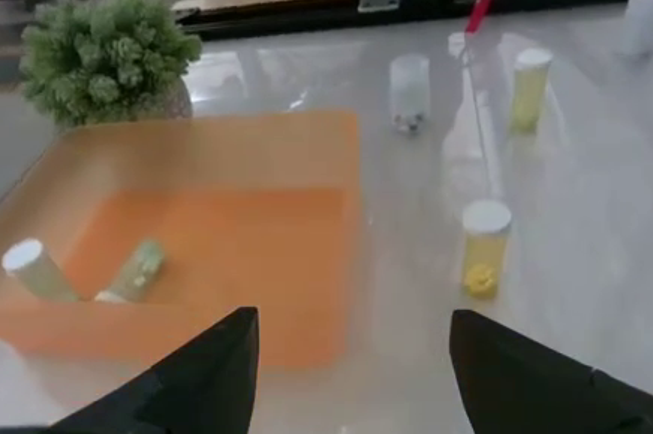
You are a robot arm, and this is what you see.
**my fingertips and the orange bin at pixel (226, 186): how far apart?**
12.8 inches

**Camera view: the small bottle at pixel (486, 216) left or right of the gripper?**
Right

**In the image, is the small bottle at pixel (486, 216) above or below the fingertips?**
Above

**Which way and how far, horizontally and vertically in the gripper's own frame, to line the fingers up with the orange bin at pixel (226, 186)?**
Left 3.3 inches / down 1.6 inches

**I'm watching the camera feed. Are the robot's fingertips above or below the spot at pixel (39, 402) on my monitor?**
Above

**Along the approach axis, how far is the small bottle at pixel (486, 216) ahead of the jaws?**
6.6 inches

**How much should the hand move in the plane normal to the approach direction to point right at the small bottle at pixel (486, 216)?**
Right 3.4 inches / down 0.9 inches

